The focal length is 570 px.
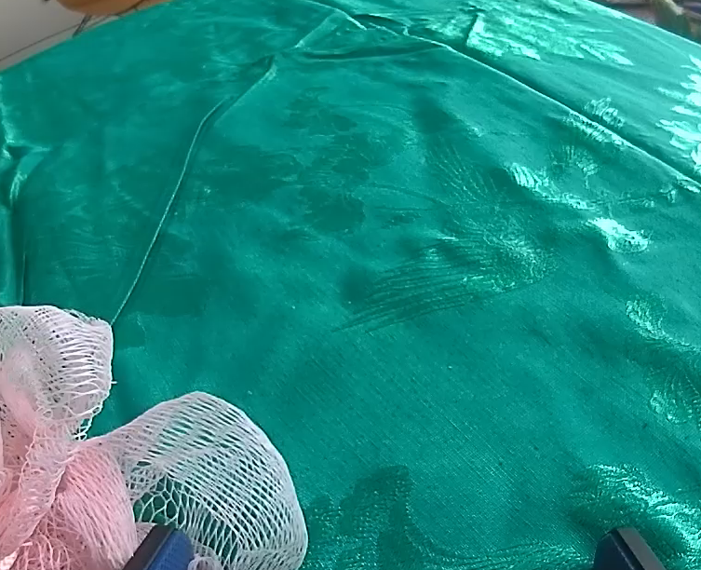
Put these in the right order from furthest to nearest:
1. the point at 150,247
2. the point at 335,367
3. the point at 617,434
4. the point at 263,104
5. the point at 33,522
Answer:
the point at 263,104, the point at 150,247, the point at 335,367, the point at 617,434, the point at 33,522

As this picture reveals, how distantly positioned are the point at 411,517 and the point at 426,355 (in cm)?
4.8

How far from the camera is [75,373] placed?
10.9cm

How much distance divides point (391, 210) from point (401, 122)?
0.068 metres

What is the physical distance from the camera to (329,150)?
0.239 meters

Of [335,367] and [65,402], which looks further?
[335,367]

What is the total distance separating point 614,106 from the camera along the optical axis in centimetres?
25.9

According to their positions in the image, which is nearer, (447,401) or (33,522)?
(33,522)

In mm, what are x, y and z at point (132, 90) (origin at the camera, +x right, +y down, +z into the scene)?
(-133, -123, 324)

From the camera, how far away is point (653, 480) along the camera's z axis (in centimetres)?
11.9

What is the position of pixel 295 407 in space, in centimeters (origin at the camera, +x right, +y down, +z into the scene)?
(-1.4, 3.1, 14.5)

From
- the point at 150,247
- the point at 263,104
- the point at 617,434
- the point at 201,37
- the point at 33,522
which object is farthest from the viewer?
the point at 201,37

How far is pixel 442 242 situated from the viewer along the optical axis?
0.189 metres

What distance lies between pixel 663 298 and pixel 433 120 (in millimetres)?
134

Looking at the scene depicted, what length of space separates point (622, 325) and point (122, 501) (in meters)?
0.140

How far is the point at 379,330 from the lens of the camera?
163 mm

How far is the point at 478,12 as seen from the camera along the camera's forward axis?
38.1cm

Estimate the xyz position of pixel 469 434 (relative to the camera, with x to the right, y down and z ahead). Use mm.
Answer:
(29, 36, 135)

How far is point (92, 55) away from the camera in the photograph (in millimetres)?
399

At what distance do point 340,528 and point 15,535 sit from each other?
7.0 cm

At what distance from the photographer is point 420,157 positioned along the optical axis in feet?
0.751

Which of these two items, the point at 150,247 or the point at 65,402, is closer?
the point at 65,402

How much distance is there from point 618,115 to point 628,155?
41 millimetres
